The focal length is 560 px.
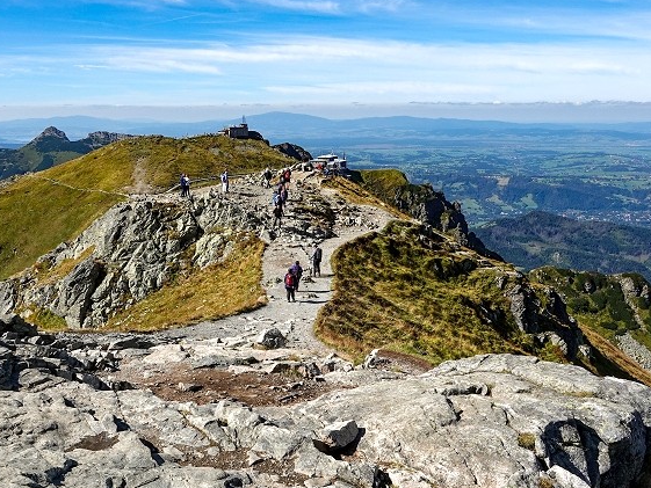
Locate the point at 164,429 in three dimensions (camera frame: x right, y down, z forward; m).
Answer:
(-5.71, 6.58, 19.24)

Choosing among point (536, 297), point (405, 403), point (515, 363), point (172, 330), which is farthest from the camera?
point (536, 297)

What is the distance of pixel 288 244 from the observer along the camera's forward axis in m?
58.8

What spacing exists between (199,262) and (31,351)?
3639 centimetres

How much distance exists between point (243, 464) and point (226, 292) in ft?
107

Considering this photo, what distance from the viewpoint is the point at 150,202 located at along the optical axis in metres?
77.9

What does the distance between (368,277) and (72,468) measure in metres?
39.3

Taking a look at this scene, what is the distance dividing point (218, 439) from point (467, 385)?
1016 centimetres

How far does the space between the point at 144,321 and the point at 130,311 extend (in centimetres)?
818

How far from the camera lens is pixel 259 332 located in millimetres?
37132

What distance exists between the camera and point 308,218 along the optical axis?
66493 mm

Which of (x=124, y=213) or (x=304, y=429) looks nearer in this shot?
(x=304, y=429)

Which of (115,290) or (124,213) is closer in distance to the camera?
(115,290)

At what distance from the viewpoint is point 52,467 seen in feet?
48.1

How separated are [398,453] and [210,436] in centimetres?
635

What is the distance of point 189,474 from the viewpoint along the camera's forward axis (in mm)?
15426

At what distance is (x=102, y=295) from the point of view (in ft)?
215

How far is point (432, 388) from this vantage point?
22221 millimetres

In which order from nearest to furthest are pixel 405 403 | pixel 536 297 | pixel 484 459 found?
pixel 484 459 → pixel 405 403 → pixel 536 297

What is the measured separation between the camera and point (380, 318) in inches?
1695

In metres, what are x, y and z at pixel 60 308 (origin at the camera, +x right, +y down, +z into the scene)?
(-33.30, 8.20, 67.94)

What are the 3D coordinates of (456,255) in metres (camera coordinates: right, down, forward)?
(15.86, 1.48, 69.34)

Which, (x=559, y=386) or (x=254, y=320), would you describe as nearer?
(x=559, y=386)
